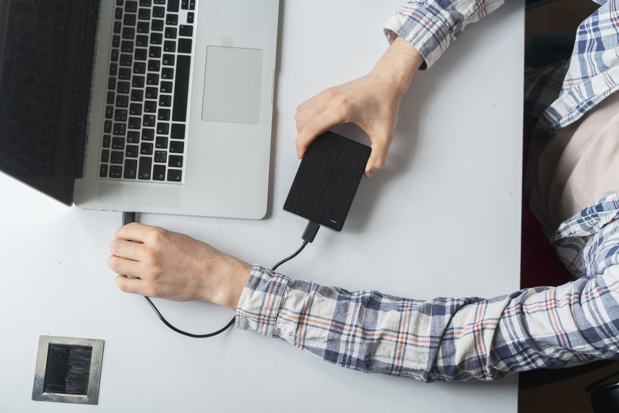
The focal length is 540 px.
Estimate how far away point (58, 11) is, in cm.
64.5
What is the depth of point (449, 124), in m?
0.721
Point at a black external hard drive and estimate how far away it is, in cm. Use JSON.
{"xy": [328, 180], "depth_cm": 67.6}
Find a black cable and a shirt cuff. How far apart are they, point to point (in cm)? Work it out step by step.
Black cable: at (306, 238), depth ≈ 67.9 cm
Shirt cuff: at (261, 301), depth ≈ 65.4 cm
Gap in the image plane ≈ 9.3 cm
Depth gap = 67.9 - 65.4 = 2.5 cm
Distance = sqrt(gap in the image plane^2 + depth gap^2) = sqrt(9.3^2 + 2.5^2) = 9.6 cm
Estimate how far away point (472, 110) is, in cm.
72.4
